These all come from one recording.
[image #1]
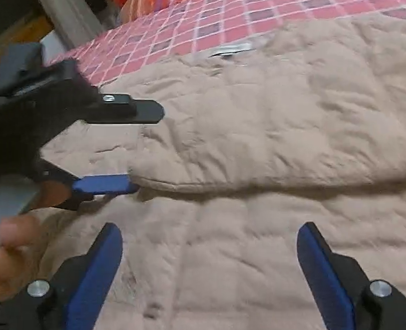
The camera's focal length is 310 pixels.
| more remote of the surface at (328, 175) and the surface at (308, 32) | surface at (308, 32) |
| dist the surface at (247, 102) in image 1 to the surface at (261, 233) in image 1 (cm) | 14 |
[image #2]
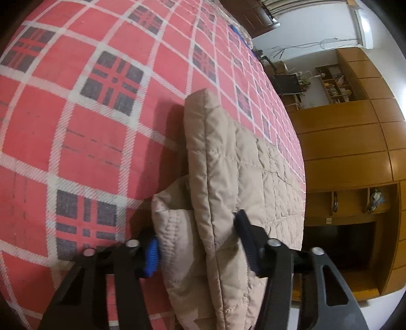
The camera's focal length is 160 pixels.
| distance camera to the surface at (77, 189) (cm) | 7 |
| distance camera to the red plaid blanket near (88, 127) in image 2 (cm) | 8 |
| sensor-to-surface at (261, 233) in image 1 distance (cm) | 20 |
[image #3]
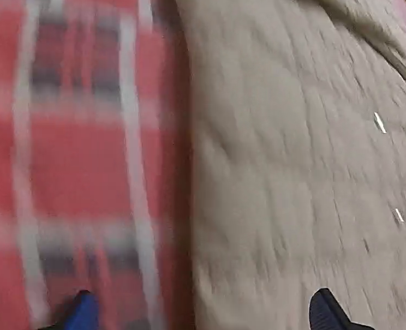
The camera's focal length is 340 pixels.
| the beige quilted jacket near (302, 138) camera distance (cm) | 19 |
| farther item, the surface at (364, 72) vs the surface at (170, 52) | surface at (364, 72) |
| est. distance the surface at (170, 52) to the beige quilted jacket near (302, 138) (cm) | 9 |
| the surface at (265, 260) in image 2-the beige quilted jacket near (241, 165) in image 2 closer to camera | surface at (265, 260) in image 2 |
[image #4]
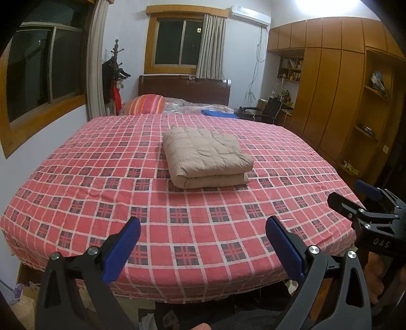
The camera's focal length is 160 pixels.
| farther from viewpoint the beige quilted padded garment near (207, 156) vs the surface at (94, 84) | surface at (94, 84) |
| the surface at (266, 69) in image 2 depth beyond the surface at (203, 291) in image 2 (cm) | 191 |
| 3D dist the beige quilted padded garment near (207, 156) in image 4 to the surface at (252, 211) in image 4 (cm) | 19 |
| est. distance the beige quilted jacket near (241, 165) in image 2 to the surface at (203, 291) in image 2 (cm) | 11 |
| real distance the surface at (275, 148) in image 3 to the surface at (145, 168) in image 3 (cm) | 7 |
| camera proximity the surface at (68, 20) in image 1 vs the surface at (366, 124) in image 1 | surface at (366, 124) in image 1 |
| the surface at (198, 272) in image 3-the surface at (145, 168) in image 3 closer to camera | surface at (198, 272) in image 3 |
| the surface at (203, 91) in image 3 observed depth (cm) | 15 |
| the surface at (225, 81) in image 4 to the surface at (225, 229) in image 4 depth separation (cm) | 255 |
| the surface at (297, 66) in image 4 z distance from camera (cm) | 220 |
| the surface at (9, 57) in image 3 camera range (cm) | 11 |
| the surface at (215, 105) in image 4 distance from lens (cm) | 300 |
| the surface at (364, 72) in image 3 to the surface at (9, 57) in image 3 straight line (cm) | 31 |
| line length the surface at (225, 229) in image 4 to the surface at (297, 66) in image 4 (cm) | 353 |
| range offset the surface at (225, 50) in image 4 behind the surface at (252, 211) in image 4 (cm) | 212 |
